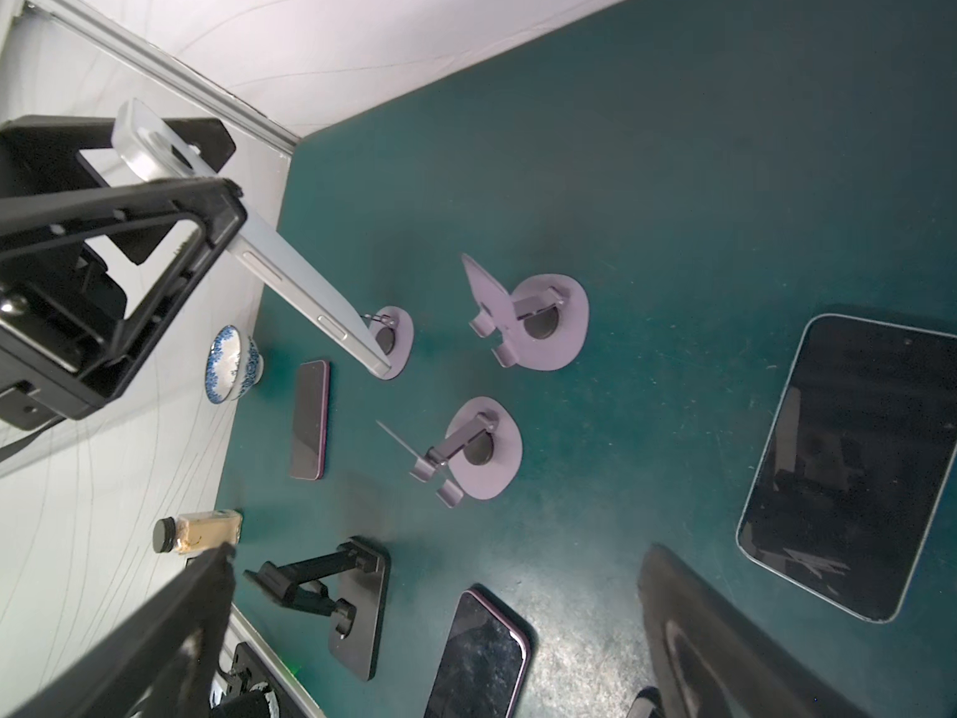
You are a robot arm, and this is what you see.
Determine the left-right offset of the lilac round-based phone stand located at x=483, y=480 from the fingertips. Roughly is fine. Write numbers in words.
Answer: five centimetres right
How far away along the pointing direction is the lilac round-based phone stand located at x=483, y=480 from the gripper fingertips? Roughly is fine. Write numbers in words.
Answer: twenty-three centimetres
